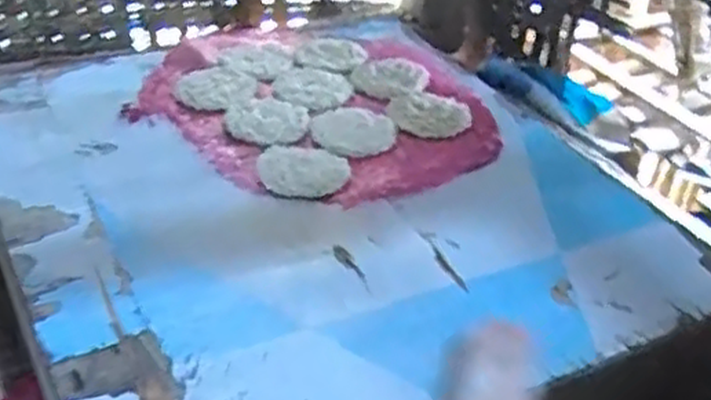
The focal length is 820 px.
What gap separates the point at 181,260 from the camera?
0.623 m

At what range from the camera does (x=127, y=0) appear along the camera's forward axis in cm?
112.9

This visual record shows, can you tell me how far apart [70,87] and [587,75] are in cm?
73.7

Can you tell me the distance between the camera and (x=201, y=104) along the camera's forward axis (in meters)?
0.826

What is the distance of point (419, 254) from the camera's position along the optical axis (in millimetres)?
648

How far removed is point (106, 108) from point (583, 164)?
0.459 meters

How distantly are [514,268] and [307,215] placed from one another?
175mm

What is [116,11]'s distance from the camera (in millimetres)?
1127

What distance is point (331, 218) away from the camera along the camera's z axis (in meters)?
0.685

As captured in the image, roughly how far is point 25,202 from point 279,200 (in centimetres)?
20.7

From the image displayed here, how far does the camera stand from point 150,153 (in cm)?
74.6

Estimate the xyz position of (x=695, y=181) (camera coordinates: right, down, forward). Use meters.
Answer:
(0.423, -0.023, 1.023)

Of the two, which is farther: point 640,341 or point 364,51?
point 364,51

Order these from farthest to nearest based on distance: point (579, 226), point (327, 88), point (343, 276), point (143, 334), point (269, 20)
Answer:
point (269, 20) > point (327, 88) > point (579, 226) > point (343, 276) > point (143, 334)

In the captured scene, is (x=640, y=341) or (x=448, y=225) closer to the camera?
(x=640, y=341)

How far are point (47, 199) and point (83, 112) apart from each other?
0.139m

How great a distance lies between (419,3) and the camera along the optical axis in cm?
128.8

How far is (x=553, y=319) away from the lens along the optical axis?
1.995 ft

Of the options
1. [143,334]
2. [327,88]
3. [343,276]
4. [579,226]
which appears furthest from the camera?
[327,88]

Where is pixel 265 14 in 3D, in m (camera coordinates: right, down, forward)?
(-0.132, -0.270, 1.205)

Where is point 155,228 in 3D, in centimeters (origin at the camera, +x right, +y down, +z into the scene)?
(-16.0, 2.3, 65.9)

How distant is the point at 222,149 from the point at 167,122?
0.076 m

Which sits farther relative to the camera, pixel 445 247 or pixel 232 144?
pixel 232 144
